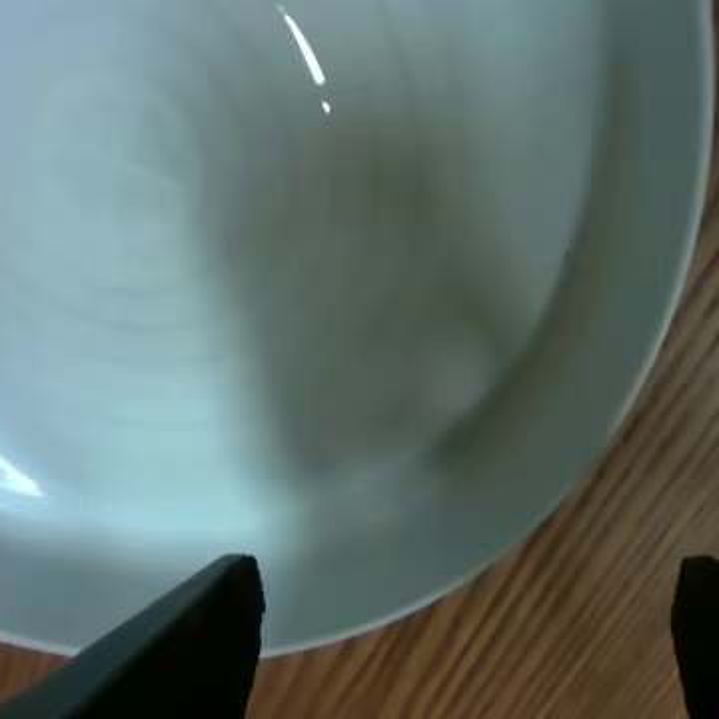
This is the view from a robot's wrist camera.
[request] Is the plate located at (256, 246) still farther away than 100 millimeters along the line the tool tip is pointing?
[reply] No.
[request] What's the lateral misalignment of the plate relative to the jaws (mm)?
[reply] Left 37 millimeters.
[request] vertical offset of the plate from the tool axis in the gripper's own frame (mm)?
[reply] Up 41 millimeters.
